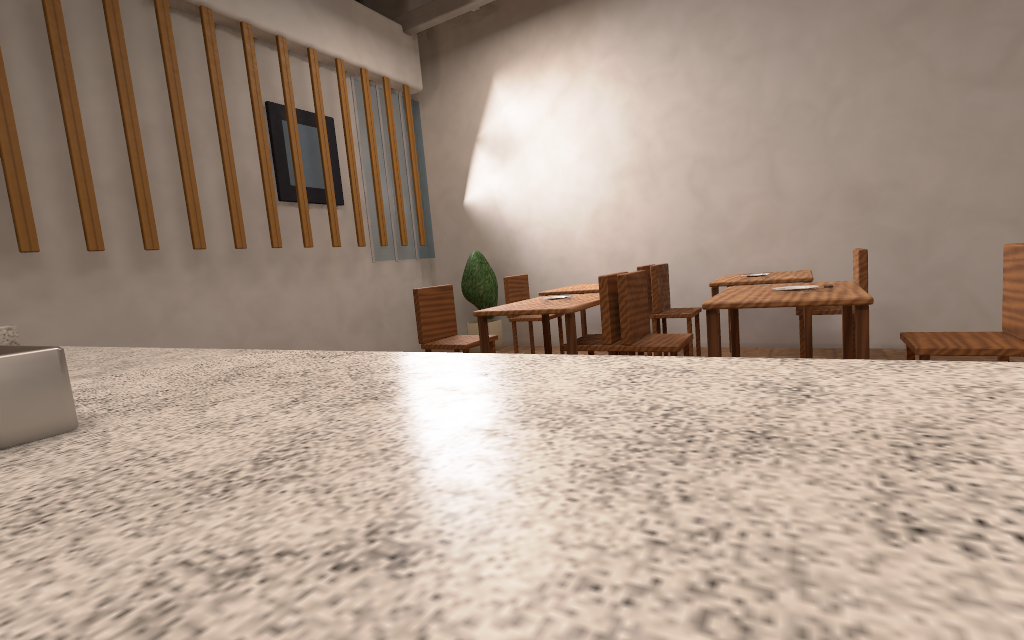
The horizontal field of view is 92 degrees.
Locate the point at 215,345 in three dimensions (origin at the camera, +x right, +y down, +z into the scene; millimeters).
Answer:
(-2463, 212, 4100)

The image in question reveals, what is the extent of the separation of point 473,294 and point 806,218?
346.8cm

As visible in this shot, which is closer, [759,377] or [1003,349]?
[759,377]

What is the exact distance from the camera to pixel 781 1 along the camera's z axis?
4.343 m

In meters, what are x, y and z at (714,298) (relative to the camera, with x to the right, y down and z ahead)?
(1.079, -0.115, 2.630)

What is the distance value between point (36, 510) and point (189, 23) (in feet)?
16.374

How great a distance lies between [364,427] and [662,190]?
5130 mm

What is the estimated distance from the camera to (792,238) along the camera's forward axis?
4.552m

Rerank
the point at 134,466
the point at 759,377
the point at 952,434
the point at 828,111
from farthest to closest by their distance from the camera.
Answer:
the point at 828,111
the point at 759,377
the point at 134,466
the point at 952,434

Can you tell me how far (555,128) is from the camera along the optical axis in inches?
218.98

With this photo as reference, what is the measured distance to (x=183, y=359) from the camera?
1.013 m

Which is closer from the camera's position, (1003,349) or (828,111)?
(1003,349)

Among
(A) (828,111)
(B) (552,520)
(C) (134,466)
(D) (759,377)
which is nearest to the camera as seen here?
(B) (552,520)

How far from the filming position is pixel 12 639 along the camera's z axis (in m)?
0.199

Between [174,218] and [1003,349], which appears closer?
[1003,349]

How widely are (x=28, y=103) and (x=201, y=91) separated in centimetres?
116.2

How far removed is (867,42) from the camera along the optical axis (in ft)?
13.408

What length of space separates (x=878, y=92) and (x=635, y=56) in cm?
216.2

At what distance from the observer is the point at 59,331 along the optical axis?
3.245 meters

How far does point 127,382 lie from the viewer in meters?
0.793

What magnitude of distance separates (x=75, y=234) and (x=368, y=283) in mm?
2595

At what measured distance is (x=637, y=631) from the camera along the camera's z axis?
0.568ft

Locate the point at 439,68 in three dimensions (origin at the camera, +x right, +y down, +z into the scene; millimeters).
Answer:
(-915, -3174, 6227)
